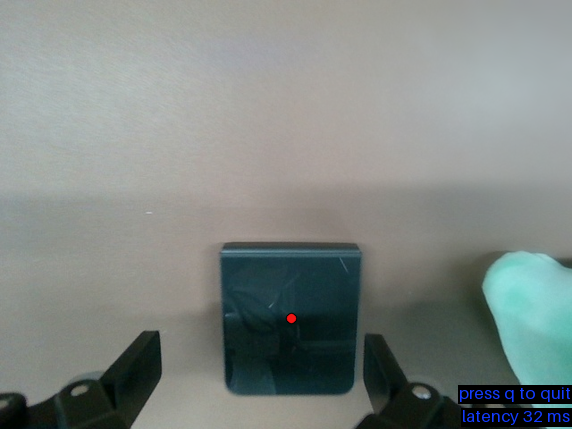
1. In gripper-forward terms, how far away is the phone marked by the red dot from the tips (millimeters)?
14
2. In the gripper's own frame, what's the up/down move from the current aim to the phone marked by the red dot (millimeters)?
up 6
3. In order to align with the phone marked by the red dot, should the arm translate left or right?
right
